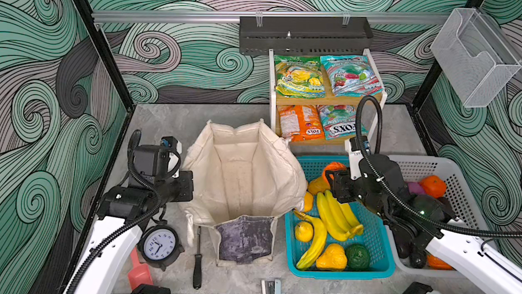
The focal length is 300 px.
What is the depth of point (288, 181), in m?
0.832
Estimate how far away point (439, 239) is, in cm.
48.1
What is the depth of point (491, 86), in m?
0.807
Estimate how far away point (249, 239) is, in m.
0.737
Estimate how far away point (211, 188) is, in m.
0.951
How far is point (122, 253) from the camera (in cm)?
47.0
